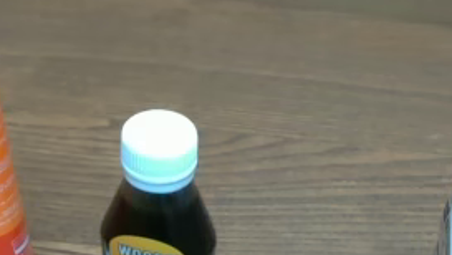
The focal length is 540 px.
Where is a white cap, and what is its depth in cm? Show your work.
Location: (158, 129)
Endpoints: (159, 110), (159, 192)
Apparent span = 192 − 110 = 82 px
Actual span ≈ 3.3 cm
Distance from the camera = focal length × actual span / apparent span = 540 × 3.3 / 82 = 21.7 cm
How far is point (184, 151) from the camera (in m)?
0.206
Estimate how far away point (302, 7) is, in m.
0.593
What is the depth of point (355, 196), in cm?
36.2
